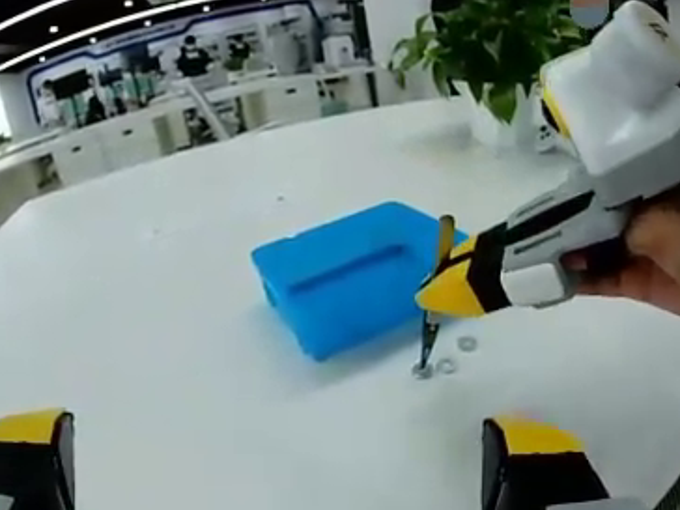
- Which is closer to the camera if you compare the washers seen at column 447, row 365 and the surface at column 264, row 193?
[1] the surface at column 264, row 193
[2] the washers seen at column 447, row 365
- [2]
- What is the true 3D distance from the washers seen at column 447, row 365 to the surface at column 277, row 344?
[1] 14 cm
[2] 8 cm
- [1]
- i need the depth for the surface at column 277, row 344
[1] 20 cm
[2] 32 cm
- [2]
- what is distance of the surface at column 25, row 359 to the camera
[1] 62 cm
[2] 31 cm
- [2]
